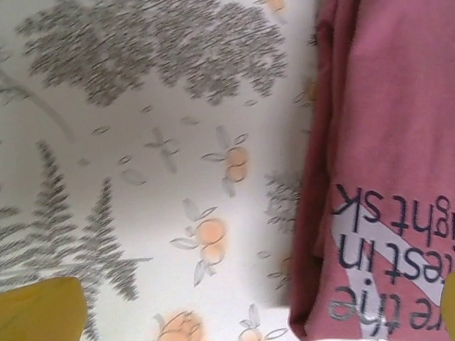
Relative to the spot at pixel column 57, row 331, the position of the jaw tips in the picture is higher.
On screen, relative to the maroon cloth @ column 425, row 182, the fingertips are lower.
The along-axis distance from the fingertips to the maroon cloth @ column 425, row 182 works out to 7.7 cm.
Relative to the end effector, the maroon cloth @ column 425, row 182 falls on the right.
